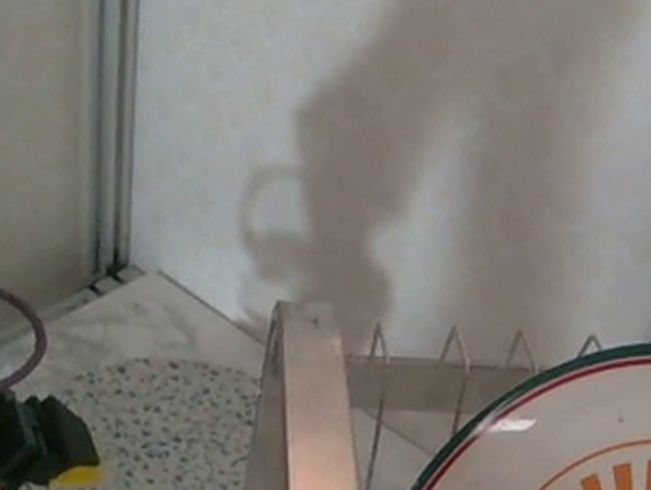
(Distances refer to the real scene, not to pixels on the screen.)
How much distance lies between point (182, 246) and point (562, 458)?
2.174ft

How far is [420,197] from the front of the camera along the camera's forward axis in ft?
2.226

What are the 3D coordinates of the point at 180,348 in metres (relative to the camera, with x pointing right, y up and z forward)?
(-0.140, -0.100, 0.856)

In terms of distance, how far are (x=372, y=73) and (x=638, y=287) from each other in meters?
0.255

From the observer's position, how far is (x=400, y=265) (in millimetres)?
722

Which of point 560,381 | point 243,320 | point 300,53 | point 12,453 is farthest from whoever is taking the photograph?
point 243,320

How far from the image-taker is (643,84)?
52.2cm

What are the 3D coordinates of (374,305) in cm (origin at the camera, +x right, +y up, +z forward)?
(4.4, -5.2, 76.0)

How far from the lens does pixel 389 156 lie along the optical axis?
0.681 m

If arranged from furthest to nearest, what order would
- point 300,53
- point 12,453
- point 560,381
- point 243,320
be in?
1. point 243,320
2. point 300,53
3. point 12,453
4. point 560,381

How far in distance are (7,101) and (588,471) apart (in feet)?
2.192

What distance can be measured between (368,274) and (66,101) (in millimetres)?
350

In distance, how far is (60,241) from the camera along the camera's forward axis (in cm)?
94.6

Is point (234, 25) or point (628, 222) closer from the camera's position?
point (628, 222)

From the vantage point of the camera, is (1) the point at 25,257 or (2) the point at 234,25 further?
(1) the point at 25,257

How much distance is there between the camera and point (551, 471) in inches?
11.71

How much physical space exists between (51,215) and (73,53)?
7.04 inches

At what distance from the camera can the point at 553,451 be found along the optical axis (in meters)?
0.300

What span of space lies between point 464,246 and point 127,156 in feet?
1.327

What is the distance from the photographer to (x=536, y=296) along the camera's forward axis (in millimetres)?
643

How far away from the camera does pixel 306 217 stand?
30.46 inches

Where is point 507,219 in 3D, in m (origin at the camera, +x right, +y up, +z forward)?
(0.136, 0.019, 0.632)
